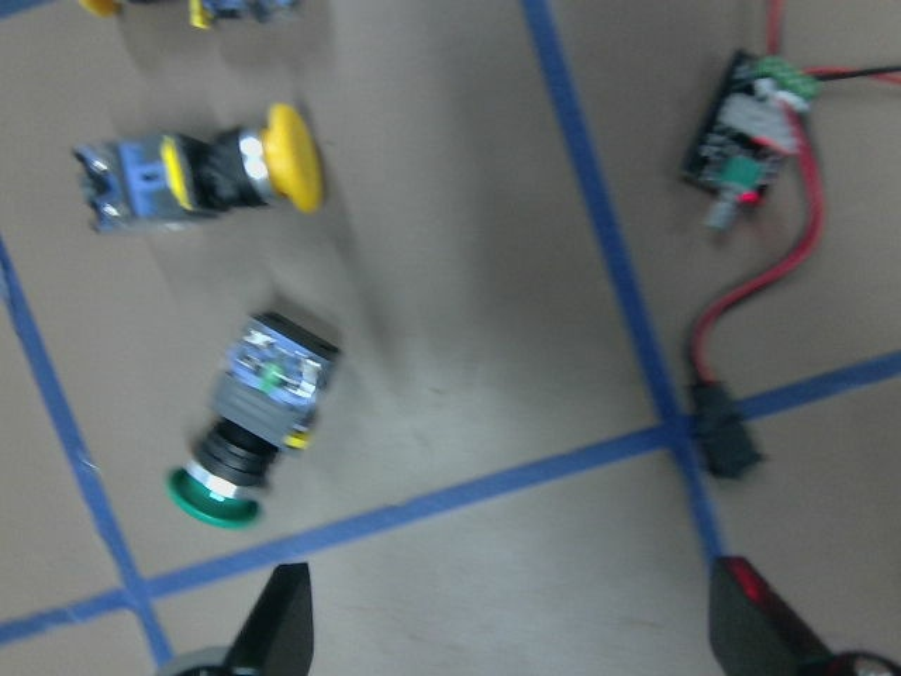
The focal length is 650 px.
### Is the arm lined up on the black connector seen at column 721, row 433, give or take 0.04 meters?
No

